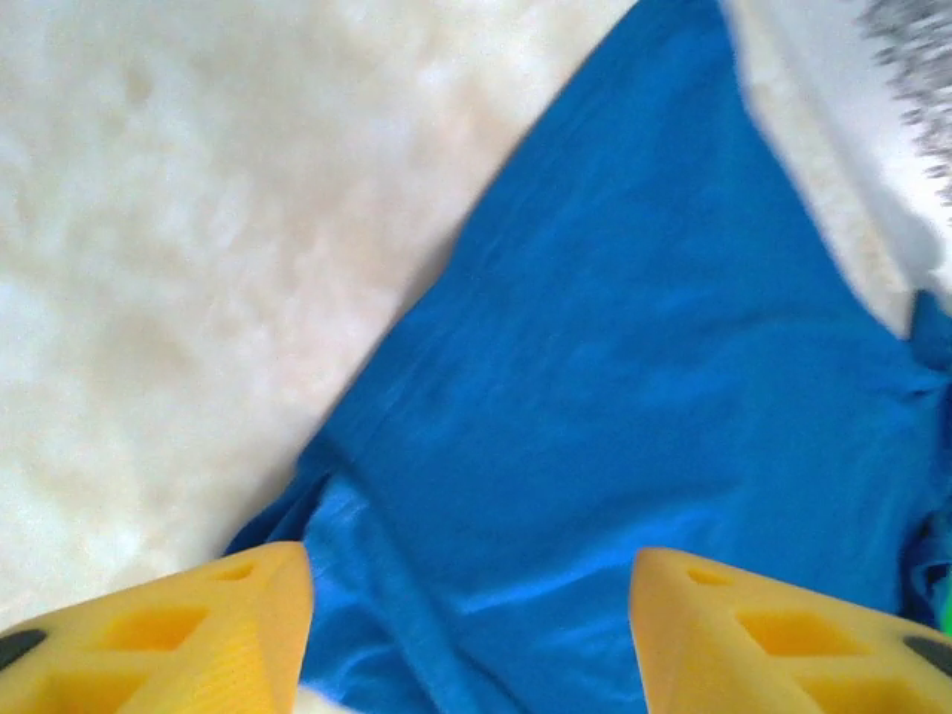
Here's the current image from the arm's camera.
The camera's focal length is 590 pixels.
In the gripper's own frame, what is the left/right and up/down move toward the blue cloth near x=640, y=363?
Move the gripper 0.090m right and 0.065m down.

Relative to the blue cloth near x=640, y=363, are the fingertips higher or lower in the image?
The fingertips are lower in the image.

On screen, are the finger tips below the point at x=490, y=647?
No.

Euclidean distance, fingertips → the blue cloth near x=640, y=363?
Around 0.237m, I'd say.

